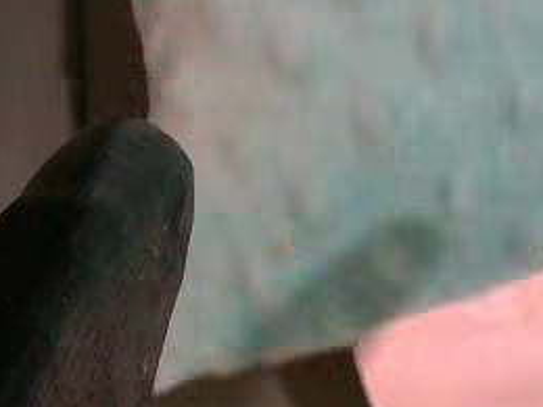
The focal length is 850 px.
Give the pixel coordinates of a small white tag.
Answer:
[477, 378]

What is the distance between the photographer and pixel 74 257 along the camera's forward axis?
0.08 m

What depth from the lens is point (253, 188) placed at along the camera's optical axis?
175 mm

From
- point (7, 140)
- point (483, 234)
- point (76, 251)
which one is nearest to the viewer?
point (76, 251)

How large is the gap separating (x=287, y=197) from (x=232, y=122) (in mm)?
19

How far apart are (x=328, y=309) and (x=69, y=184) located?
0.11 metres

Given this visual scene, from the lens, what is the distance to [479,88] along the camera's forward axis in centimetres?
16.3

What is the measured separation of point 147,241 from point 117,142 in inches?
0.56

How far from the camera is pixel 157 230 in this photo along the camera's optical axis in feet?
0.30

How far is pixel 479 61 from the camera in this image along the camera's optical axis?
16.2 centimetres

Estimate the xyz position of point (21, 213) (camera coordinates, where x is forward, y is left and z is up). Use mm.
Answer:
(84, 23, -1)

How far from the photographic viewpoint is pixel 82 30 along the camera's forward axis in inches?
10.42

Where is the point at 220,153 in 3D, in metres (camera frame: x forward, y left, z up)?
(0.174, 0.010, 0.010)

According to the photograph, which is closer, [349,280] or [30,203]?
[30,203]

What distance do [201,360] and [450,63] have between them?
0.08m

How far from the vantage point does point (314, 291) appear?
7.21 inches

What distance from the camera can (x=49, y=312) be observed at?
71 mm

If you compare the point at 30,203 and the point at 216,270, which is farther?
the point at 216,270
